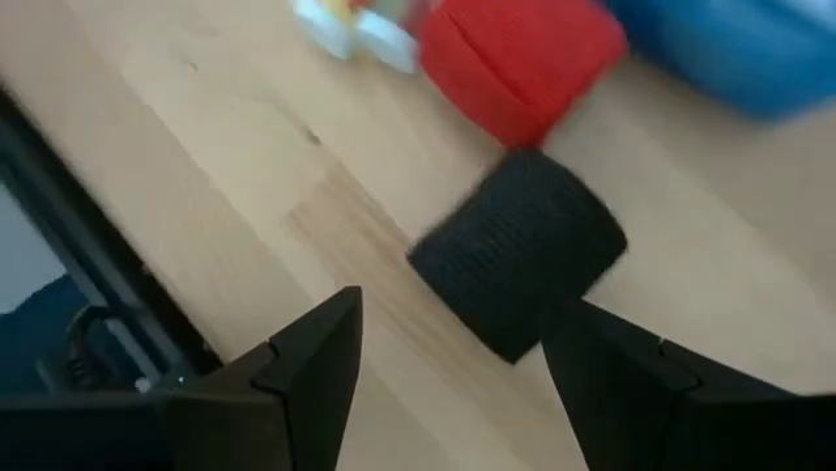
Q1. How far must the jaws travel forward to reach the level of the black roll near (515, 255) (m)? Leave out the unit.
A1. 0.019

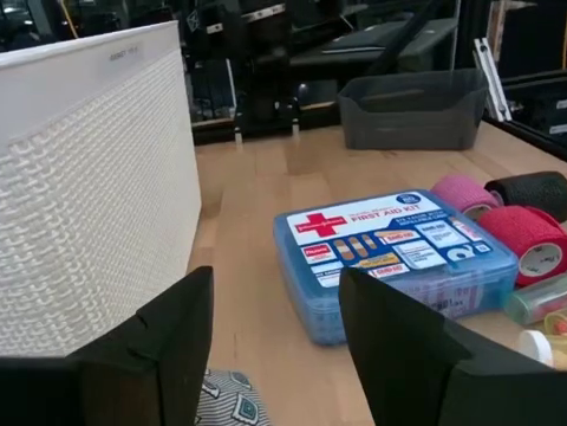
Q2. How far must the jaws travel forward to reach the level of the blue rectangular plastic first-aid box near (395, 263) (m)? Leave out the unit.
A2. 0.163

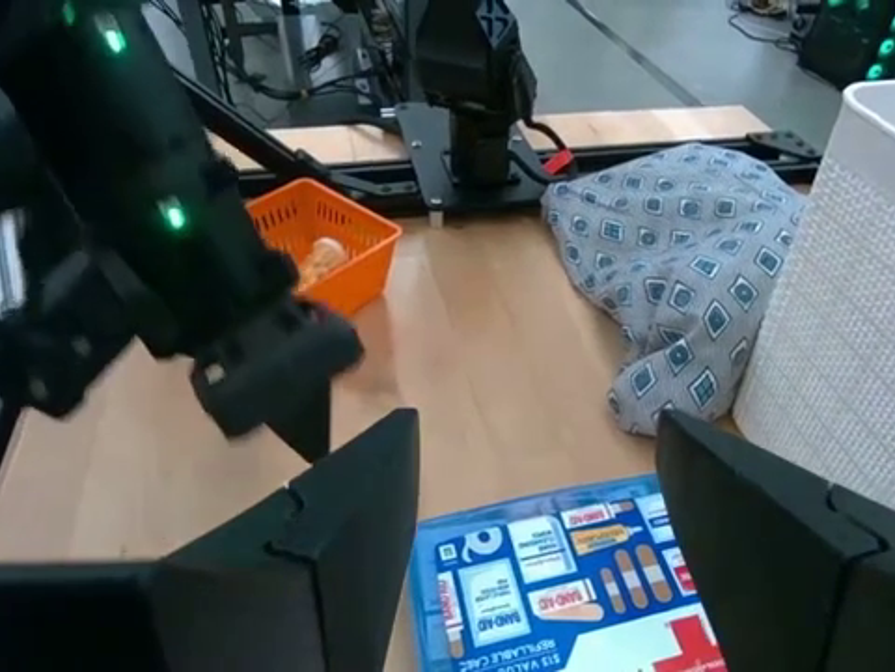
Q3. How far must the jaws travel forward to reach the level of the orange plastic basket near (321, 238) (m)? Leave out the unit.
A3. 0.398

